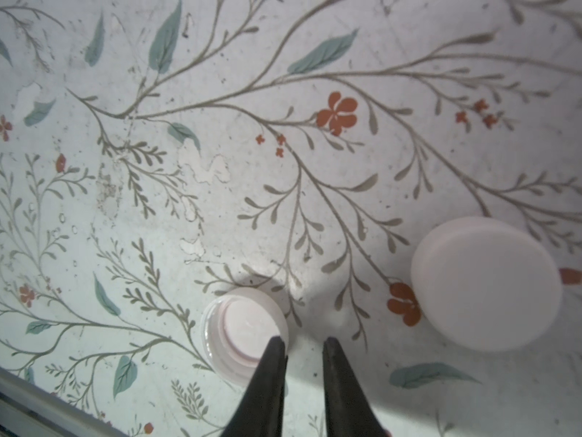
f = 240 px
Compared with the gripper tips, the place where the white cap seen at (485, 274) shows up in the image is higher.
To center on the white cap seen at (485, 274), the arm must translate right.
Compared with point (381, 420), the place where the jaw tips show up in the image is higher.
